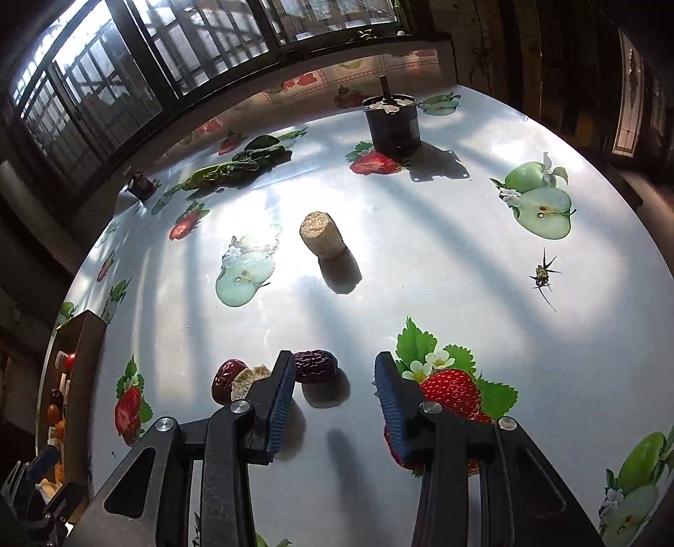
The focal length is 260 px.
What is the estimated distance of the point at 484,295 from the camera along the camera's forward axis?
14.3cm

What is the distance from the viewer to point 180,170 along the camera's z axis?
19.85 inches

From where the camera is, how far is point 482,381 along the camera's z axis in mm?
117

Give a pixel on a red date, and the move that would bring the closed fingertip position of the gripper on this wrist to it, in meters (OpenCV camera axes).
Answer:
(223, 379), offset (-0.069, 0.019, 0.015)

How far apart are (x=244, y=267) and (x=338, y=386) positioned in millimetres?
136

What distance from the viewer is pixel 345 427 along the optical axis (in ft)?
0.417

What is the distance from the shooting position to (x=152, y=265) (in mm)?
286

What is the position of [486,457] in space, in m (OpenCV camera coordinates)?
(0.050, 0.054, 0.060)

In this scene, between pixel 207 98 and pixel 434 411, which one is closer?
pixel 434 411

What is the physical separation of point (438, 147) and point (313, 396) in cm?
28.2

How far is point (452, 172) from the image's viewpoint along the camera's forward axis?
216 millimetres

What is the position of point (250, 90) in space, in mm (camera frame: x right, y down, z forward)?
(-367, -883, 845)

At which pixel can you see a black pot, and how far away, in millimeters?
(392, 122), 223 millimeters

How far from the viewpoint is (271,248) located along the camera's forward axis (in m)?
0.224

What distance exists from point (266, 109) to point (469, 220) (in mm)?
487

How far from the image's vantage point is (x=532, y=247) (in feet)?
0.482

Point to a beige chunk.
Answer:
(249, 379)

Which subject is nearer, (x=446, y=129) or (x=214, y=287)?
(x=214, y=287)

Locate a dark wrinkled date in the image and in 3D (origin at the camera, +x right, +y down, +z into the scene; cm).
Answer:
[315, 366], at (-1.0, 4.1, 13.6)

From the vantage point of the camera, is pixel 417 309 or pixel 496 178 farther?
pixel 496 178

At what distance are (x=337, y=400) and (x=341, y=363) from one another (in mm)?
22
